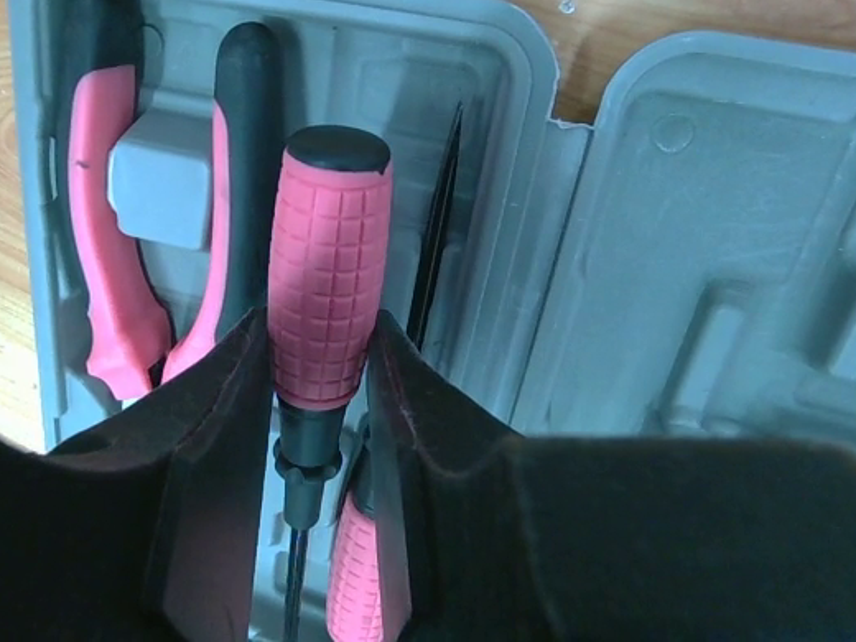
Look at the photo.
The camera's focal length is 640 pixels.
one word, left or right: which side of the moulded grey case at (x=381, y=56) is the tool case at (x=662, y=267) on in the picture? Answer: right
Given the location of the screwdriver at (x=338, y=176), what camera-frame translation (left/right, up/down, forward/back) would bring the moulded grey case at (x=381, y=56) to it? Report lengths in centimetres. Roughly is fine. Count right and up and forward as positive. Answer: [-1, -3, -4]
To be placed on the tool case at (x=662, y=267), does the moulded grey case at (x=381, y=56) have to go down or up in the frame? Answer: down
